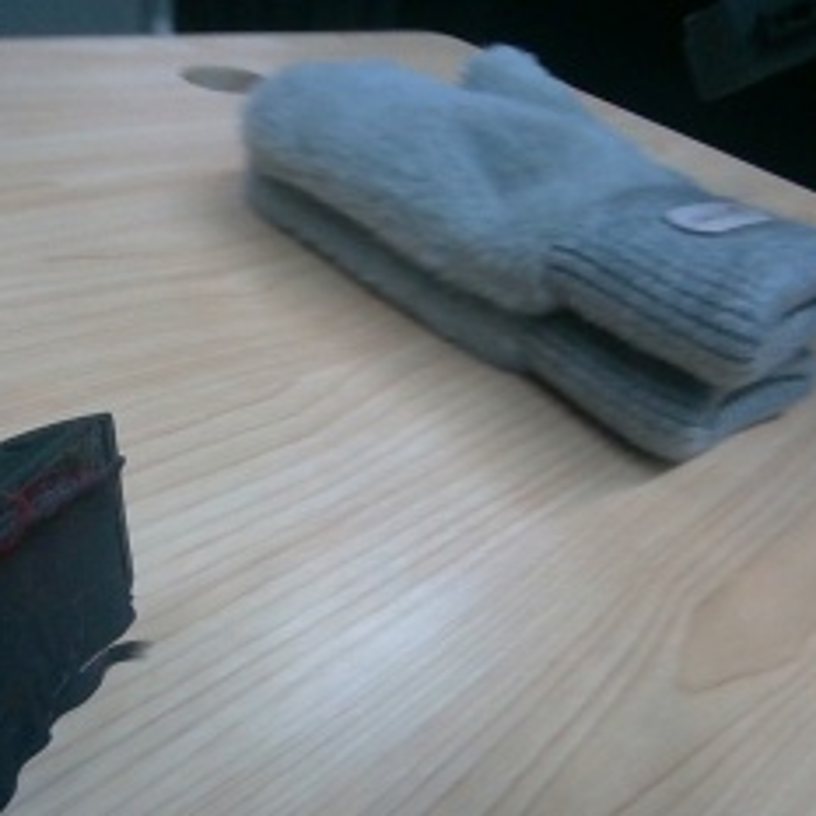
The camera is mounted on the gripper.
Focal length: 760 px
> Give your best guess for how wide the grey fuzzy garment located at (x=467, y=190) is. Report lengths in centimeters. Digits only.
8.3
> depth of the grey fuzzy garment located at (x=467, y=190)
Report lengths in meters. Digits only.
0.233
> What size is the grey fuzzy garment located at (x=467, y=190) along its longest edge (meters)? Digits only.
0.211
